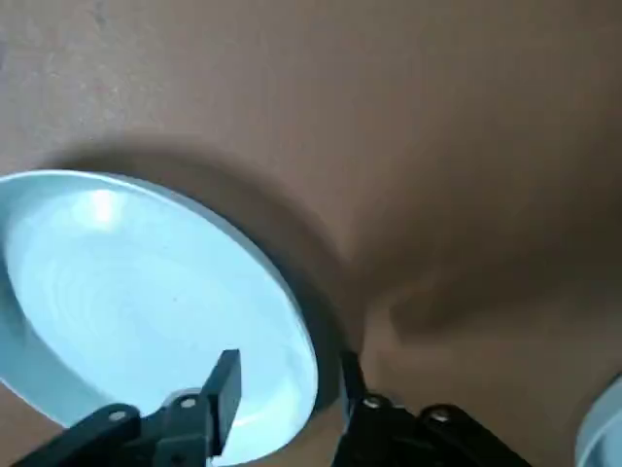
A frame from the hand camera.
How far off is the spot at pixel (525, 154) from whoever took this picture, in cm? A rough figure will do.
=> The spot at pixel (525, 154) sits about 12 cm away.
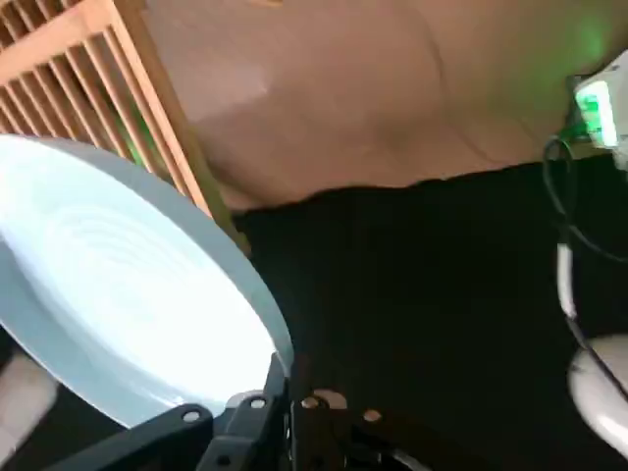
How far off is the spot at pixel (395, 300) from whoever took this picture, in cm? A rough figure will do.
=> The spot at pixel (395, 300) sits about 69 cm away.
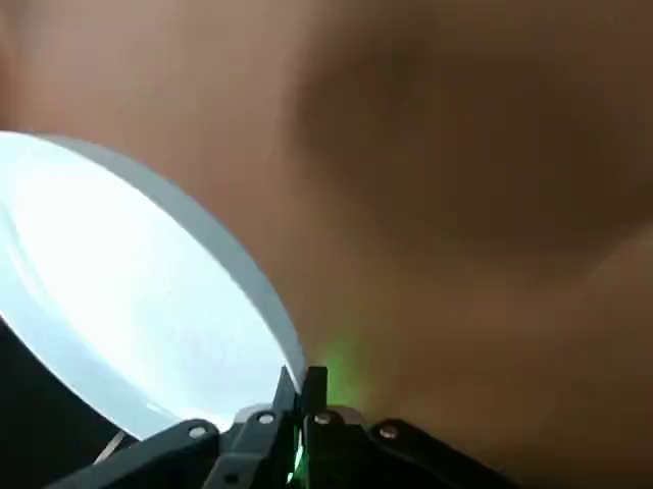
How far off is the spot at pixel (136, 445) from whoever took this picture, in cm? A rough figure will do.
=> The spot at pixel (136, 445) sits about 10 cm away.
